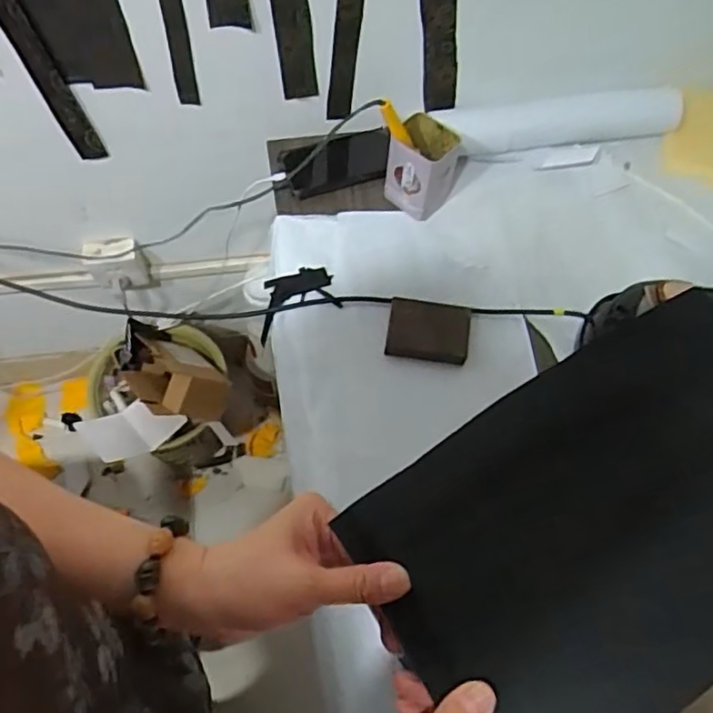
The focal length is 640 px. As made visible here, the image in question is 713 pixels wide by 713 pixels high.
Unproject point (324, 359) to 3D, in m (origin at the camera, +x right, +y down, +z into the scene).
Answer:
(-0.039, 0.004, 0.781)

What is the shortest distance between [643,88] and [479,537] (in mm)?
777

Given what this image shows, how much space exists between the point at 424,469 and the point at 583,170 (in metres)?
0.663

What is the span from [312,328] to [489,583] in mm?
476

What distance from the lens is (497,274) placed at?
0.816 meters

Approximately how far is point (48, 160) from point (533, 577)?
866 mm

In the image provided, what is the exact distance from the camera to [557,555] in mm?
371

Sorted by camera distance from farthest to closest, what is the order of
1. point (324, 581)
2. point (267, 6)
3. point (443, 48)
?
point (443, 48)
point (267, 6)
point (324, 581)

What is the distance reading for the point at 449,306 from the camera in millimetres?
785

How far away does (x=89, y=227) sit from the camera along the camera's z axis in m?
1.036

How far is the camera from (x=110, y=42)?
0.780 m

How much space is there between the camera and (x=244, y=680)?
48.26 inches

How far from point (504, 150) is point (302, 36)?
1.038 feet

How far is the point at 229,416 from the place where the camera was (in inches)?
58.47

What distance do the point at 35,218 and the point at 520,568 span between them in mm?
936

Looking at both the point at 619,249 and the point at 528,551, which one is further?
the point at 619,249

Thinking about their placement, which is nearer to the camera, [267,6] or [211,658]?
[267,6]

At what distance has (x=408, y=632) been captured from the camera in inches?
14.23

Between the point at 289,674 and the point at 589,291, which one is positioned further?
the point at 289,674

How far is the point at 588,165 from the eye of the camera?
89.4cm

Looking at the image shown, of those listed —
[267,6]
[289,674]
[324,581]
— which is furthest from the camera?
[289,674]

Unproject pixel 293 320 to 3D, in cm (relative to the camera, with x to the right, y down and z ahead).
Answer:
(-7.9, -4.5, 80.3)

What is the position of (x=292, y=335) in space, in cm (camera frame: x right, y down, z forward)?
(-7.9, -2.6, 79.7)
